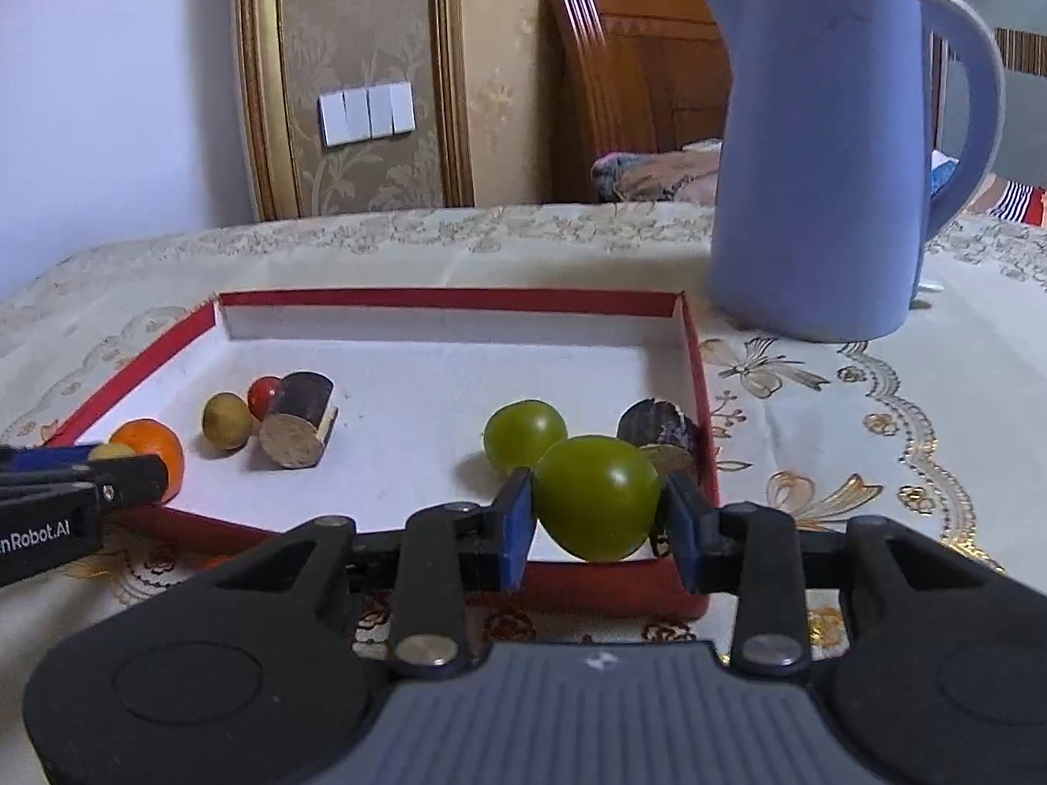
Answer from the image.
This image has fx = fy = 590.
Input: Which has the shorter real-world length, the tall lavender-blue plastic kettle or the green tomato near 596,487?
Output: the green tomato
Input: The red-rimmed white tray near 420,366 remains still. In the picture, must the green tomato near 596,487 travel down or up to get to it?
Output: up
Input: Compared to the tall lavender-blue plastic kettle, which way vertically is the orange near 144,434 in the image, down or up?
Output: down
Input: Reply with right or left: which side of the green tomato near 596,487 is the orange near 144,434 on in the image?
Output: left
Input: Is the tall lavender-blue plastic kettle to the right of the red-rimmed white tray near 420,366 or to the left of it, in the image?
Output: right
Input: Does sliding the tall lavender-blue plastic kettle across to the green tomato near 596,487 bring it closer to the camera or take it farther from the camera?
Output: closer
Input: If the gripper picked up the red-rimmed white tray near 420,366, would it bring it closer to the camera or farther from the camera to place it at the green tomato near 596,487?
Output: closer
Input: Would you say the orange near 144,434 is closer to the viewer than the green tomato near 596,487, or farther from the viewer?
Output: farther
